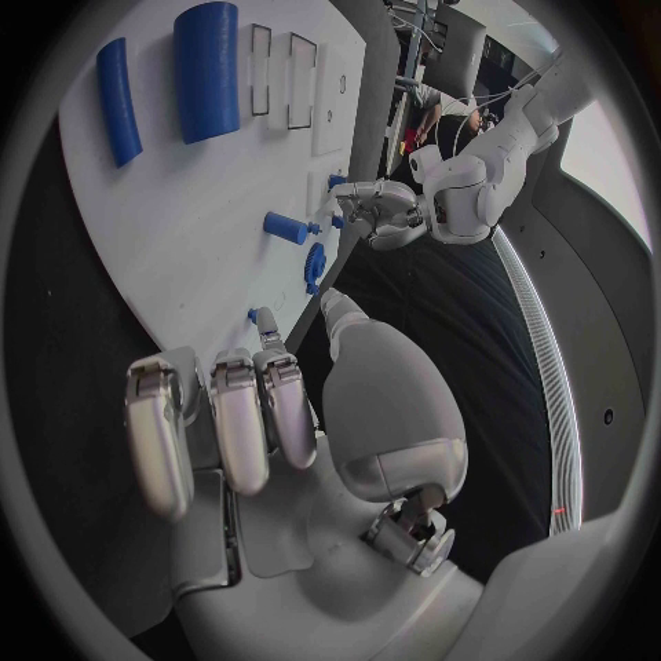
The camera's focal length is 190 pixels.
The camera sees pixel (380, 137) at a depth of 0.458 m.
The distance from the camera to pixel (305, 260) is 0.287 m.
Pixel (280, 276) sits 0.210 m from the camera.
Comparing pixel (183, 181) and pixel (176, 328), the more distant object is pixel (176, 328).
Pixel (437, 338) lies at roughly 0.920 m from the camera.
The Euclidean distance from pixel (183, 181) to pixel (280, 276) measures 0.140 m.
